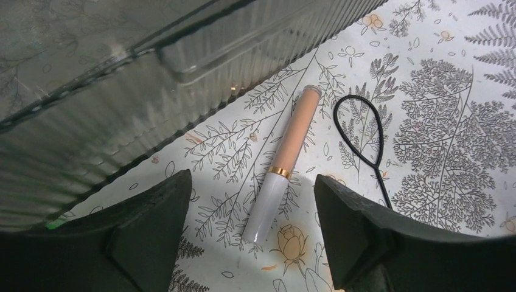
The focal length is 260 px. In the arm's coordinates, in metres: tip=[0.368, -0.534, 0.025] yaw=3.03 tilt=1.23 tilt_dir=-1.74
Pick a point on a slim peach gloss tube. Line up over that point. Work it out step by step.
Slim peach gloss tube: pixel (264, 212)
Spot straight below the gripper: (253, 185)
Gap right in the image ≈ 0.005 m
Gap up in the image ≈ -0.018 m
Image right, in the arm's axes = (cos(yaw), sin(yaw)) = (cos(3.03), sin(3.03)) = (-0.994, 0.111)
Image up, in the arm's axes = (-sin(yaw), cos(yaw)) = (-0.111, -0.994)
Move = gap right · image right + gap up · image up = 0.005 · (-0.994, 0.111) + (-0.018) · (-0.111, -0.994) = (-0.003, 0.018) m
Goal = tip + move = (0.368, -0.534) + (-0.003, 0.018) = (0.365, -0.516) m
Distance to move = √((-0.003)² + 0.018²) = 0.018 m
Lined up already (within 0.02 m)? 0.018 < 0.02, so yes
